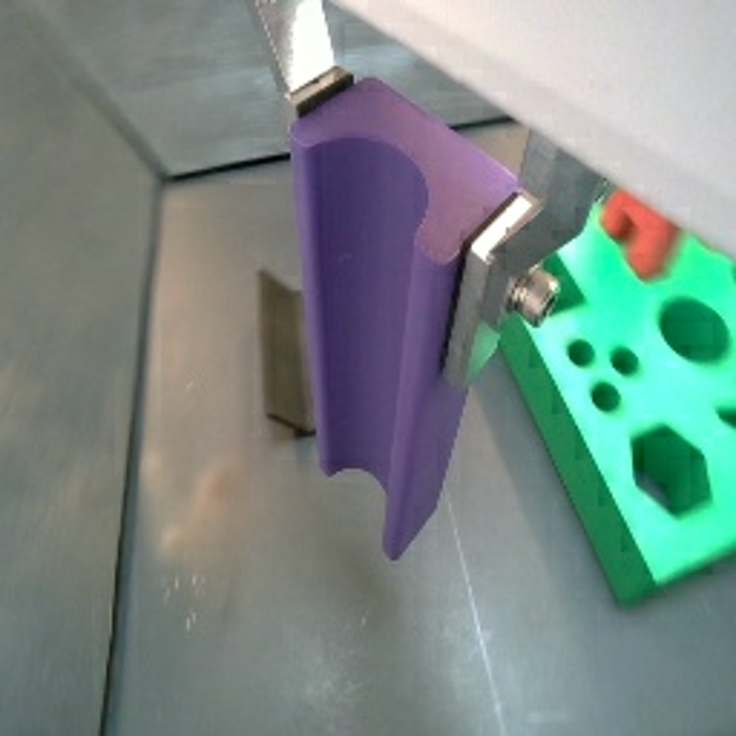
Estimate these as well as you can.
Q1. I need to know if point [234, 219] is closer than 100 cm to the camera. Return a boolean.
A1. True

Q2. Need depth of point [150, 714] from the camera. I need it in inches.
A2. Approximately 11.4 in.

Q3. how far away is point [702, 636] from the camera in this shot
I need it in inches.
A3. Approximately 11.6 in.

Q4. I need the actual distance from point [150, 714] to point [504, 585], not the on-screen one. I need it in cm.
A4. Approximately 24.6 cm.

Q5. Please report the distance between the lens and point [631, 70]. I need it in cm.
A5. Approximately 6.1 cm.

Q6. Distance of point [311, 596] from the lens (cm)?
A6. Approximately 31.9 cm.

